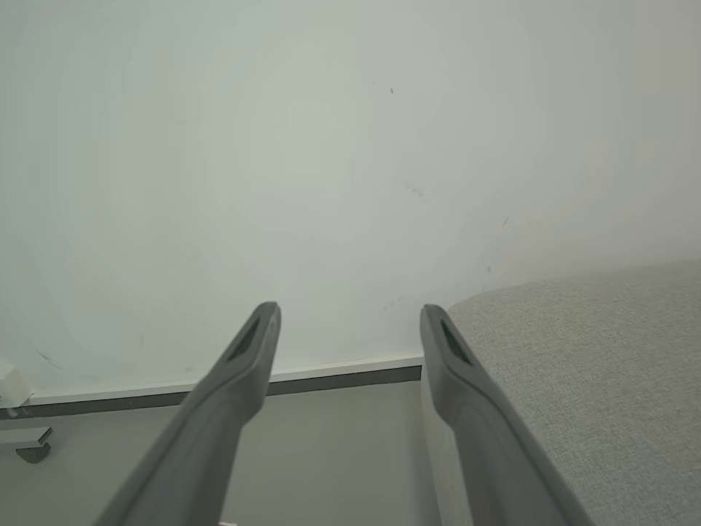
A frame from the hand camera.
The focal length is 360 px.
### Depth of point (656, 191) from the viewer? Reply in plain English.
About 61.7cm.

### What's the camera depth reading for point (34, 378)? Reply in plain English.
Maybe 84.8cm.

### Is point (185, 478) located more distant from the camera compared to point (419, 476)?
No

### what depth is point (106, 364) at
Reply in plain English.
Close to 82.0cm.

